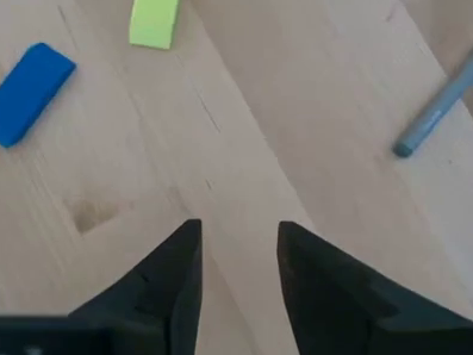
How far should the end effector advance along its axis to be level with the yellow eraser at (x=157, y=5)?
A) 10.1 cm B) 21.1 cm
A
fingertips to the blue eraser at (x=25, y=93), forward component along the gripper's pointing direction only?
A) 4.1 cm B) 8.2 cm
B
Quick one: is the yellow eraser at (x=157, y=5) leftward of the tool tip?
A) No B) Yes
B
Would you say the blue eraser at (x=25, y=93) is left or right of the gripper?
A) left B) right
A
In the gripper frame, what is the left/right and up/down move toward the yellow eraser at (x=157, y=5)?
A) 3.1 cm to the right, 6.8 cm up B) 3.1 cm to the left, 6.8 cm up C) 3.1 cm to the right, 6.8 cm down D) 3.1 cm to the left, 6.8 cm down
B
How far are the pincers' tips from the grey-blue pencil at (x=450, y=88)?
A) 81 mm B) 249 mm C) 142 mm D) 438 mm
C
